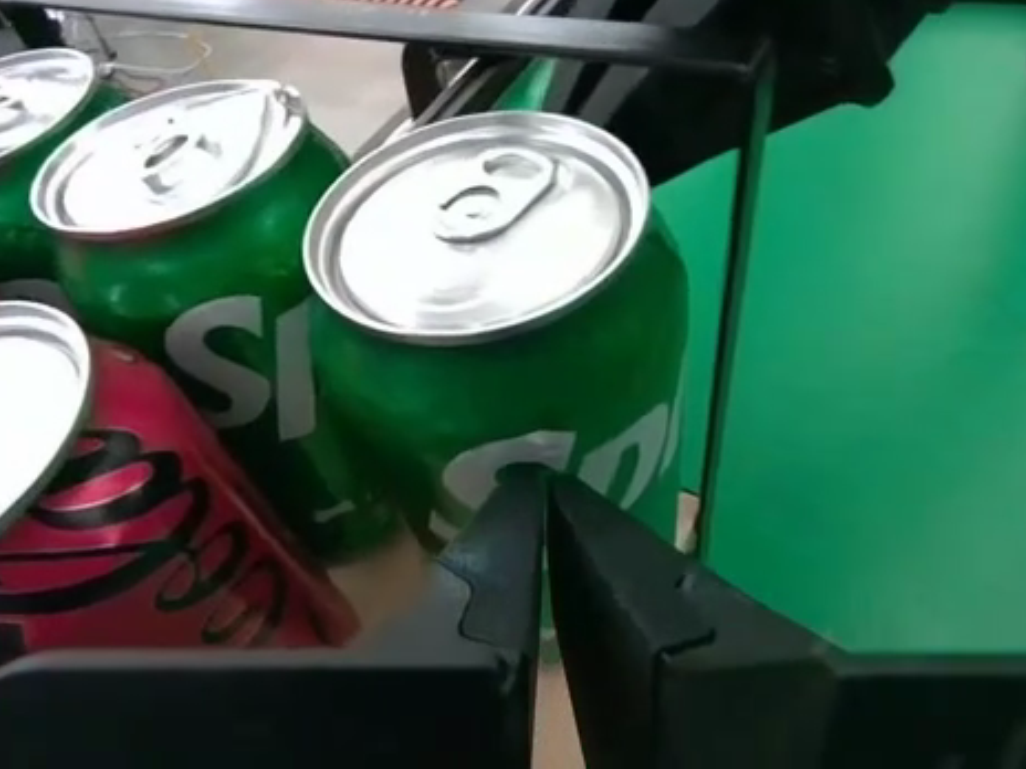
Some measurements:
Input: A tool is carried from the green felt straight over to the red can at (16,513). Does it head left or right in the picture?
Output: left
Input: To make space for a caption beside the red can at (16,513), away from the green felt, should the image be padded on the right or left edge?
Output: left
